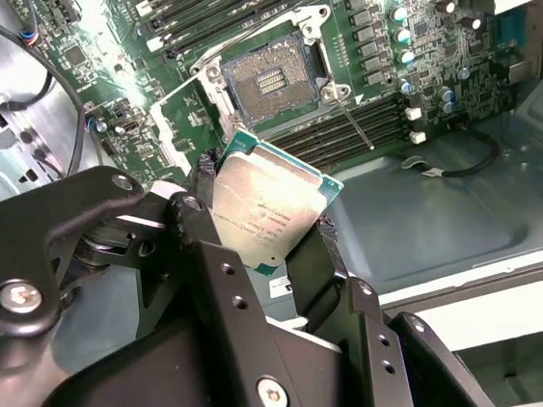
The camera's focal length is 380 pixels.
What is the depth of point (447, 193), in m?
0.25
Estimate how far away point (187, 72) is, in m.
0.28
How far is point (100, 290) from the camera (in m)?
0.34
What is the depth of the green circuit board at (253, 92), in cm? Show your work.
Physical span ≈ 31.8 cm
Endpoints: (78, 92), (510, 92)
Span in pixels = 510 − 78 = 432 px
Distance = focal length × physical span / span in pixels = 380 × 31.8 / 432 = 28.0 cm
